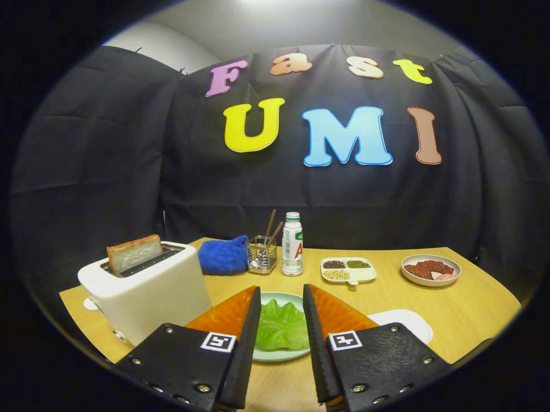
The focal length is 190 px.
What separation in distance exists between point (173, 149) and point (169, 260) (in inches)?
34.98

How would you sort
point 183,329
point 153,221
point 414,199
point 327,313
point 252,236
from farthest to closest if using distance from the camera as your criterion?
point 153,221, point 252,236, point 414,199, point 327,313, point 183,329

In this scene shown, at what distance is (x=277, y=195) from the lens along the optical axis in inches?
29.01

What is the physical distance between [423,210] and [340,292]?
50.2 centimetres

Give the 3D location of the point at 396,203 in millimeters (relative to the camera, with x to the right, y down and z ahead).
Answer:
(447, -16, 592)

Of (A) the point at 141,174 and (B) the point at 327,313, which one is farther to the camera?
(A) the point at 141,174

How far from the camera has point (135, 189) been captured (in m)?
0.787

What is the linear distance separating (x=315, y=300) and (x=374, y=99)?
837 mm

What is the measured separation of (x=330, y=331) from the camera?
7.0cm

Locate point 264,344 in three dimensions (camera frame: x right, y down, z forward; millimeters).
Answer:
(-18, 232, 203)

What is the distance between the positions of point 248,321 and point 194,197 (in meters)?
0.877

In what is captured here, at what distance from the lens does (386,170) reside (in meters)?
0.592

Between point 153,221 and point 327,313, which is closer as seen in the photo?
point 327,313

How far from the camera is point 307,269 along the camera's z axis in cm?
52.1

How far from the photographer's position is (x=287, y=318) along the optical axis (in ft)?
0.873

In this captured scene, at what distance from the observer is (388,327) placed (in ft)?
0.185

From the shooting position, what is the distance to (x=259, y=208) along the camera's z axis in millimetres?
765

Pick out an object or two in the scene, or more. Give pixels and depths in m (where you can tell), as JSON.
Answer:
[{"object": "cylindrical white bottle", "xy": [291, 245], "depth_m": 0.474}, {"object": "wire-mesh holder", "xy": [262, 254]}, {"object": "toaster", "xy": [150, 292], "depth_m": 0.175}, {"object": "smooth white rounded tray", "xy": [411, 321], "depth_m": 0.196}, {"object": "white divided dish", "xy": [349, 270], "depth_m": 0.464}, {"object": "round pale plate", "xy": [279, 356]}]
